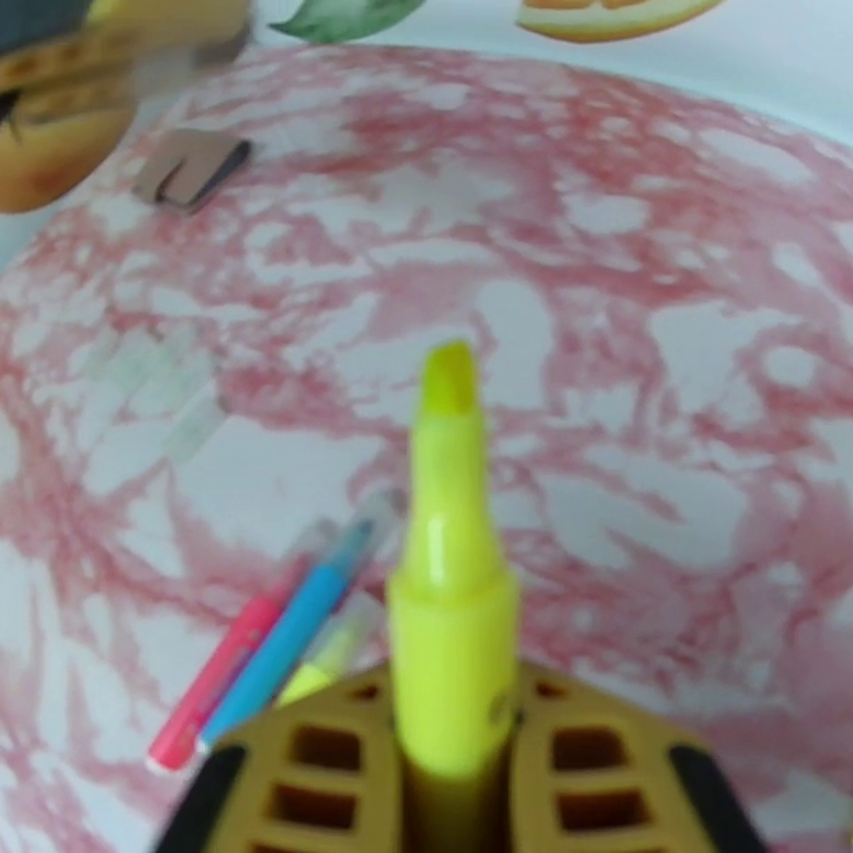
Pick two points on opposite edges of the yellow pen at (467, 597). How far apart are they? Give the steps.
True span: about 1.4 cm
Opposite edges: (387, 597), (516, 597)
Span in pixels = 516 - 387 = 129 px
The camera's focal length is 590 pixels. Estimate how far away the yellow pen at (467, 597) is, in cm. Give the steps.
Depth = focal length * true span / span in pixels = 590 * 1.4 / 129 = 6.4 cm
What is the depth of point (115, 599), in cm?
23.4
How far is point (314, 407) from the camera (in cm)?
27.4
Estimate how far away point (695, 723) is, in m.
0.178
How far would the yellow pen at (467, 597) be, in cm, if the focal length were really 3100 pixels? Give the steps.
Depth = focal length * true span / span in pixels = 3100 * 1.4 / 129 = 33.6 cm
